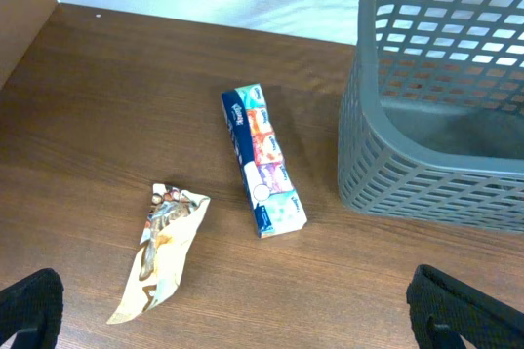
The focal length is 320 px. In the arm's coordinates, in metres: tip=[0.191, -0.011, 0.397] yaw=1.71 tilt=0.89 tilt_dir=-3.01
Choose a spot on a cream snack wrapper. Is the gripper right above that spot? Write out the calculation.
Cream snack wrapper: at (179, 206)
Where the gripper would land: (244, 313)
Error right in the image ≈ -0.103 m
Error up in the image ≈ 0.148 m
Image right, in the arm's axes = (cos(yaw), sin(yaw)) = (cos(1.71), sin(1.71)) = (-0.139, 0.990)
Image up, in the arm's axes = (-sin(yaw), cos(yaw)) = (-0.990, -0.139)
Move = error right × image right + error up × image up = -0.103 × (-0.139, 0.990) + 0.148 × (-0.990, -0.139) = (-0.132, -0.123) m
Target = tip + move = (0.191, -0.011) + (-0.132, -0.123) = (0.059, -0.134) m
Distance to move = √((-0.132)² + (-0.123)²) = 0.180 m
Lined up (within 0.02 m)? 0.180 ≥ 0.02, so no
